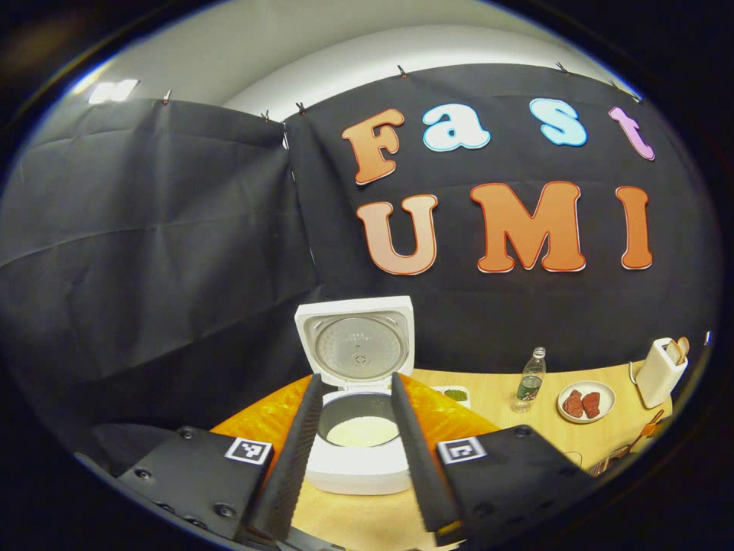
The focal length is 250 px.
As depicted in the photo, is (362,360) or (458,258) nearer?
(362,360)

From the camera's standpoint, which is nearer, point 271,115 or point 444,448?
point 444,448

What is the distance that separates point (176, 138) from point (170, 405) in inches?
40.56

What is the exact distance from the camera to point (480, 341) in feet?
2.508

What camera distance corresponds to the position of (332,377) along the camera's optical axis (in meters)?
0.533

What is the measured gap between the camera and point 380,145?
0.827 m

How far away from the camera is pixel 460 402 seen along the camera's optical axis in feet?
1.916

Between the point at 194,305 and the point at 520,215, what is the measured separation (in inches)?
40.62

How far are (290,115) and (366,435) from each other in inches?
61.28

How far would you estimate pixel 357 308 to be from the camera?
454 millimetres

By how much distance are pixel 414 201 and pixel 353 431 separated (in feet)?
2.672

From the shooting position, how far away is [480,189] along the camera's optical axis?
661 mm

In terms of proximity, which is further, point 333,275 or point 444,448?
point 333,275

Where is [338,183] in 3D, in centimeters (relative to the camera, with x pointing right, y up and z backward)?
(-12.3, 46.6, -101.0)

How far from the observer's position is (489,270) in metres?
0.710

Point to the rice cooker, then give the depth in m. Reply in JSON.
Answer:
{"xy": [358, 451], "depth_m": 0.326}

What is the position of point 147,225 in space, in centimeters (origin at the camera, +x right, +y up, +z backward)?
(-62.7, 17.1, -47.5)

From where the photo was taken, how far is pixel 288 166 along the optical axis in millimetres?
1087
